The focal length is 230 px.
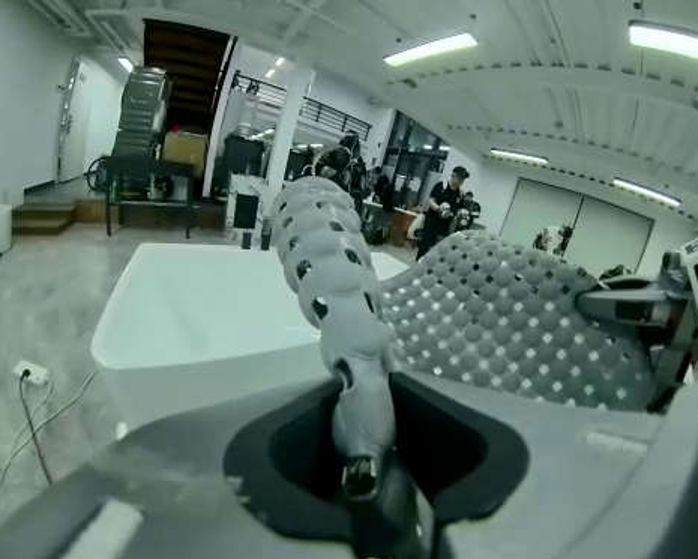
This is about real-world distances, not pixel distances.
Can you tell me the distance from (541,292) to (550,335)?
5.5cm

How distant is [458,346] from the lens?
0.869 ft

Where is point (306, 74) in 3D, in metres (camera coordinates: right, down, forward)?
(-0.480, -2.154, 1.840)

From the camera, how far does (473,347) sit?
0.254 metres

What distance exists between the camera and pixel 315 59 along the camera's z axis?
1.594 metres

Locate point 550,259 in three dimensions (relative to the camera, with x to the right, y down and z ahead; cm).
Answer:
(26.3, -2.1, 23.5)

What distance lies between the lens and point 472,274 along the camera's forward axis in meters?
0.293

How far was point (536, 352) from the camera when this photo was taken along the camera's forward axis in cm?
21.5

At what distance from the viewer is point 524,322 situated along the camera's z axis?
0.234 meters

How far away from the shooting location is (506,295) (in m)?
0.256

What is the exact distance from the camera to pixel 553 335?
0.682 ft

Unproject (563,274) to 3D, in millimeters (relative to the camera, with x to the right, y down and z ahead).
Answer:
(267, 0, 217)

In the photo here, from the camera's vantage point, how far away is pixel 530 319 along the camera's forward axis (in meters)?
0.230

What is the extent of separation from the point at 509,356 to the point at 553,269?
0.409 feet
